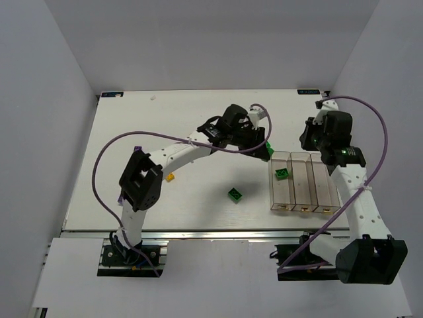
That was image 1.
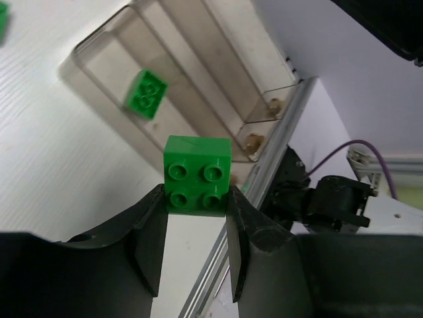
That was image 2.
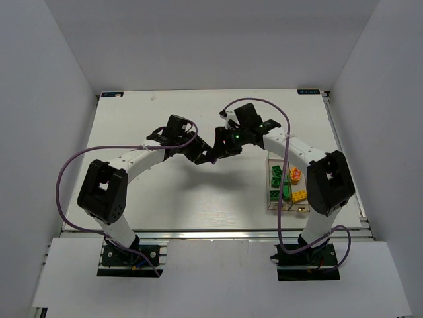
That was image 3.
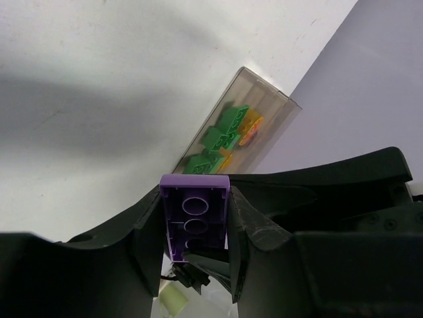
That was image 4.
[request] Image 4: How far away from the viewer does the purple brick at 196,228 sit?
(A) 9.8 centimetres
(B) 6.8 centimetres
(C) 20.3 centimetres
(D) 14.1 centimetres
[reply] (D)
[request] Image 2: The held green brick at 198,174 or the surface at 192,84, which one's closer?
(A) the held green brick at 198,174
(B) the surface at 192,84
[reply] (A)
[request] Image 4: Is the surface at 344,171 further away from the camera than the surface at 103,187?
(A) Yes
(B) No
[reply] (B)
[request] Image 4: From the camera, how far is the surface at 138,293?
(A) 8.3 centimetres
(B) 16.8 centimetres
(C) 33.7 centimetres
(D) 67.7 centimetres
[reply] (A)
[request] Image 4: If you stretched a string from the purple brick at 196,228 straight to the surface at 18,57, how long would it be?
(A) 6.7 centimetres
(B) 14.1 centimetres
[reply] (B)
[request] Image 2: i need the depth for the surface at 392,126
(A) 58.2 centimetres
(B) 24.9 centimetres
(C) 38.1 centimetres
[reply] (A)
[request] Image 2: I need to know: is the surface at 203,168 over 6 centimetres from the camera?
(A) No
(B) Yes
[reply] (B)
